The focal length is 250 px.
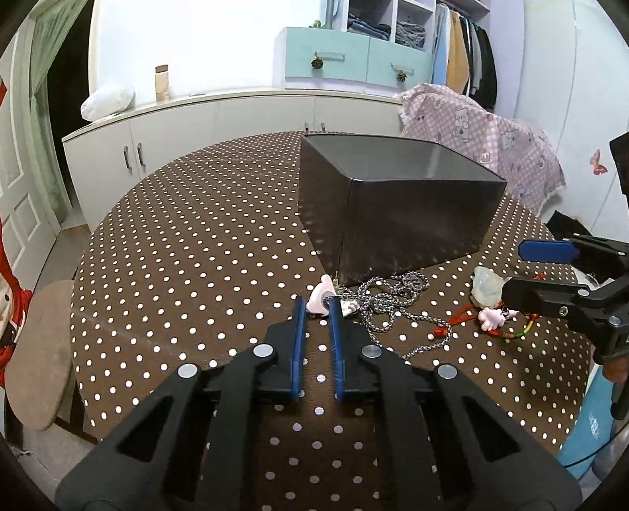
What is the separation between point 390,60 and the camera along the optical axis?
0.816 m

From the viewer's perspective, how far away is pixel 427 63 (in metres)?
0.831

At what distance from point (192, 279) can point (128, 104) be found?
1.423m

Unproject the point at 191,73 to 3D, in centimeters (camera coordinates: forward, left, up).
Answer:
(90.3, 65.0, 94.0)

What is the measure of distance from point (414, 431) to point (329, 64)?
1121 millimetres

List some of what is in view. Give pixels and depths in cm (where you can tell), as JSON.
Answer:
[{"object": "pink charm", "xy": [321, 296], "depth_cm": 12.8}, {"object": "round stool", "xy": [41, 356]}, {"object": "silver chain", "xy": [390, 300]}, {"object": "dotted brown tablecloth", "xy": [189, 252], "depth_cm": 15.9}, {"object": "dark metal box", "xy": [412, 220], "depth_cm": 12.7}]

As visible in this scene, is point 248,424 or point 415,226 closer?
point 248,424

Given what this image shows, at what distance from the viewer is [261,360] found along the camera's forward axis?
0.074 metres

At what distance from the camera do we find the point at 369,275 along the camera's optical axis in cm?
14.6

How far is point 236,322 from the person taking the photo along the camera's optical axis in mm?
121

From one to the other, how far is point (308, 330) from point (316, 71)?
104.8cm

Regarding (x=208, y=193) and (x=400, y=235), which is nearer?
(x=400, y=235)

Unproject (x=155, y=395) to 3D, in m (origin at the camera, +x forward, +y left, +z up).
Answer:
(0.053, 0.047, -0.042)

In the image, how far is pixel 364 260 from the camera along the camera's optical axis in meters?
0.135

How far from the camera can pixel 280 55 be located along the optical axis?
86.0cm

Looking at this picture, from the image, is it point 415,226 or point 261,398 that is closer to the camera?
point 261,398

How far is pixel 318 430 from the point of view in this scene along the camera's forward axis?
0.083 m

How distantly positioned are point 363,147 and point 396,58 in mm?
1112
